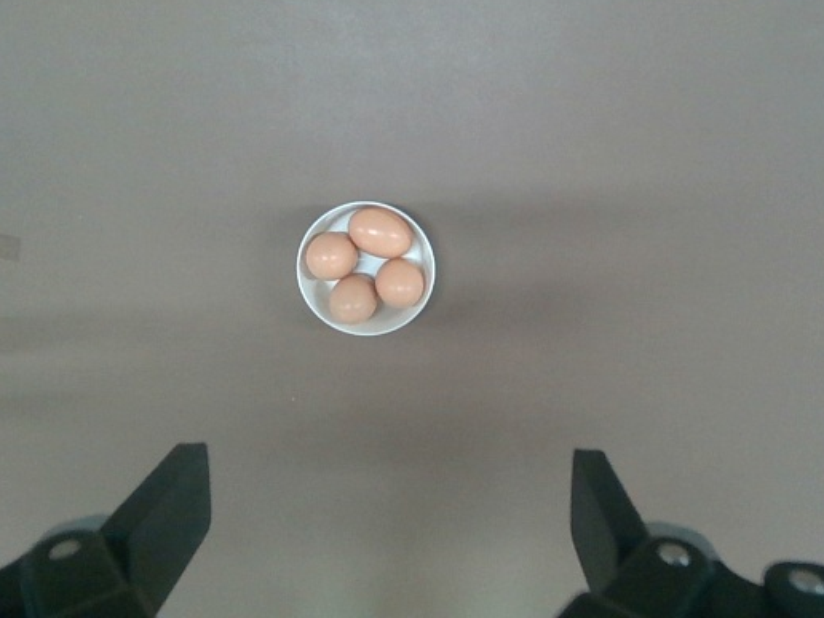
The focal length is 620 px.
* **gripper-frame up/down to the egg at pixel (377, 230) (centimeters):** up: 2.3
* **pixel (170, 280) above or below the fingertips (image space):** above
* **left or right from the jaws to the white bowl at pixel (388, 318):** left
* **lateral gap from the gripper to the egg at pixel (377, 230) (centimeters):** left: 3.6
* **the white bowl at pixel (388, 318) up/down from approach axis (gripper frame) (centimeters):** down: 5.9
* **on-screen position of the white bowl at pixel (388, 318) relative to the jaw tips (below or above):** above
